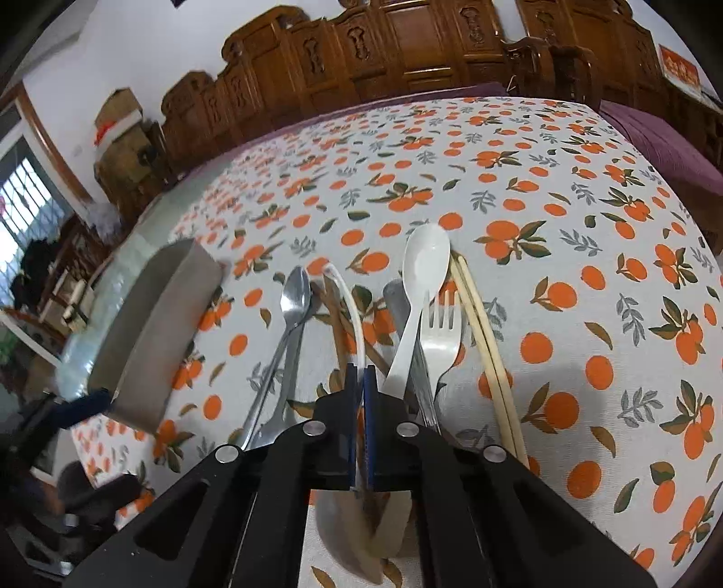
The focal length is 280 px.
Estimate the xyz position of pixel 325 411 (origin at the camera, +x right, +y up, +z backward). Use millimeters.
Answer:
(-12, -36, -90)

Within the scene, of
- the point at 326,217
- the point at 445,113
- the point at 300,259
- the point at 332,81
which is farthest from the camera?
the point at 332,81

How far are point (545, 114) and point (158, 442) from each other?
0.676 meters

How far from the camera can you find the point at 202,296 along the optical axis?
25.7 centimetres

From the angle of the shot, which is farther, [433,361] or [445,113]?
[445,113]

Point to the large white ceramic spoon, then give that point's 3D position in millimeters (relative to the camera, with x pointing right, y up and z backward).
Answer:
[350,307], at (-6, -1, -189)

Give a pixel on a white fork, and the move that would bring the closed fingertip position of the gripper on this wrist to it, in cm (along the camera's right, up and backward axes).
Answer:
(440, 329), offset (4.8, 2.2, -3.5)

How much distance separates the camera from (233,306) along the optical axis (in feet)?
0.819

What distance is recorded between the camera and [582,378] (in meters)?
0.116

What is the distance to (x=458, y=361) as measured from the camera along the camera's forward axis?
15.2 cm

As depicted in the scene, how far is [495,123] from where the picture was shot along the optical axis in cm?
31.3

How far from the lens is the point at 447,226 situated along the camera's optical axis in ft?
0.710

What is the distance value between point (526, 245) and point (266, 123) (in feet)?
4.839

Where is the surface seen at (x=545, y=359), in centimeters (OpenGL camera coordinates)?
(10.6, -3.1, -13.2)

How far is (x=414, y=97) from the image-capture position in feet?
2.725

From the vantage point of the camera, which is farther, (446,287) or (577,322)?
(446,287)

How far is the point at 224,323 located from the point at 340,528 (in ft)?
0.656

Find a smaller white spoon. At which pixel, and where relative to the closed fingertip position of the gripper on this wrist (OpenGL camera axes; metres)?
[424,253], offset (0.047, 0.075, -0.071)

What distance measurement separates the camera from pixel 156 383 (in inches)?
7.86

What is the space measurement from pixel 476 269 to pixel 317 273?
128 mm
